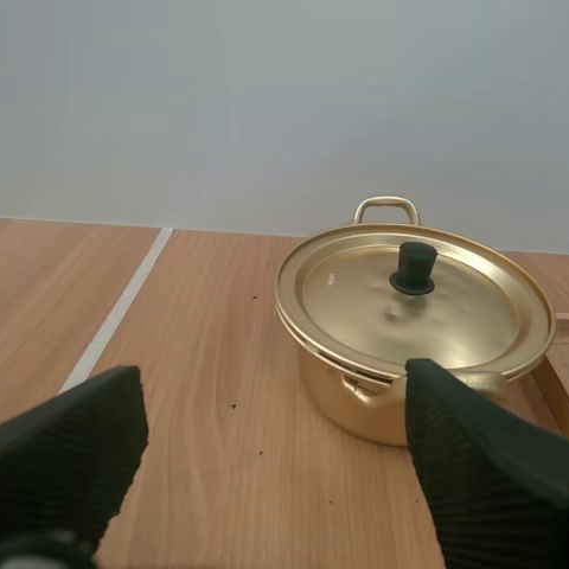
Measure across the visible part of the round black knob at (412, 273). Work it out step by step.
True span ≈ 3.2 cm
Endpoints: (410, 294), (416, 241)
Span in pixels = √((416 − 410)² + (294 − 241)²) = 53 px
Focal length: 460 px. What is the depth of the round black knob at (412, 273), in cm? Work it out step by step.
Distance from the camera = focal length × true span ÷ span in pixels = 460 × 3.2 ÷ 53 = 27.8 cm
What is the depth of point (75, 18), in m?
0.386
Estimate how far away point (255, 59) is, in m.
0.404
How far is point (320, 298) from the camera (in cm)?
28.0
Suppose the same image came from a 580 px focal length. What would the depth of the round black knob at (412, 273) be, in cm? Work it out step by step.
Distance from the camera = focal length × true span ÷ span in pixels = 580 × 3.2 ÷ 53 = 35.0 cm
